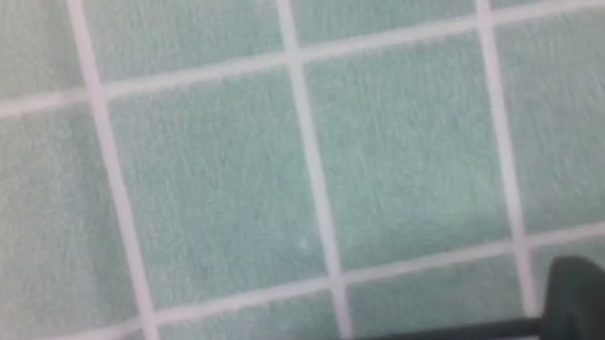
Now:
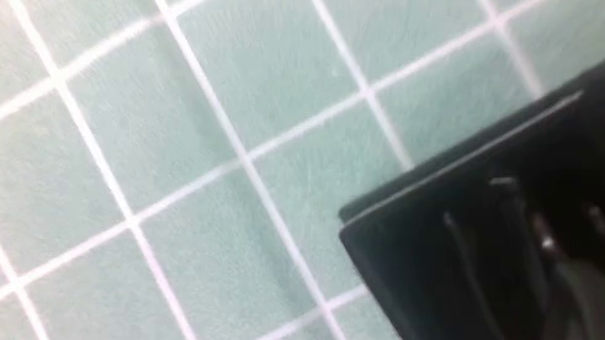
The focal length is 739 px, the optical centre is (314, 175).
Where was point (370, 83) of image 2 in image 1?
[344, 270]
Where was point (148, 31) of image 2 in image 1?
[61, 110]
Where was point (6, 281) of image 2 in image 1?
out of view
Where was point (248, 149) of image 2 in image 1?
[157, 309]
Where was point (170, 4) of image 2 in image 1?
[105, 81]
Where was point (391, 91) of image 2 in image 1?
[367, 290]
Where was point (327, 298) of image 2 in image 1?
out of view
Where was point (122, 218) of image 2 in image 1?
out of view
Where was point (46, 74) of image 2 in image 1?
out of view
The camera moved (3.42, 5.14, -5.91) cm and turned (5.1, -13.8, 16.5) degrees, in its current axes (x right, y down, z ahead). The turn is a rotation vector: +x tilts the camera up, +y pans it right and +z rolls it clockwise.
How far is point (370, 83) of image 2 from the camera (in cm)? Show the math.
Match in image 1: (344, 270)
Lens distortion: small
With the camera's turn undone = (344, 270) rotated by (-5.1, 13.8, -16.5) degrees = (565, 303)
Disparity in y = 303 − 83 = 220 px
Pixels from centre = 303 − 175 = 128 px
Depth = (focal length × move down − pixels from centre × move ahead) ÷ disparity = (739 × 5.14 − 128 × (-5.91)) ÷ 220 = (3798.46 − (-756.48)) ÷ 220 = 4554.94 ÷ 220 = 20.7 cm
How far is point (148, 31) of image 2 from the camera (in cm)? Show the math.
Match in image 1: (61, 110)
Lens distortion: small
With the camera's turn undone = (61, 110) rotated by (-5.1, 13.8, -16.5) degrees = (248, 223)
Disparity in y = 223 − 31 = 192 px
Pixels from centre = 223 − 175 = 48 px
Depth = (focal length × move down − pixels from centre × move ahead) ÷ disparity = (739 × 5.14 − 48 × (-5.91)) ÷ 192 = (3798.46 − (-283.68)) ÷ 192 = 4082.14 ÷ 192 = 21.3 cm
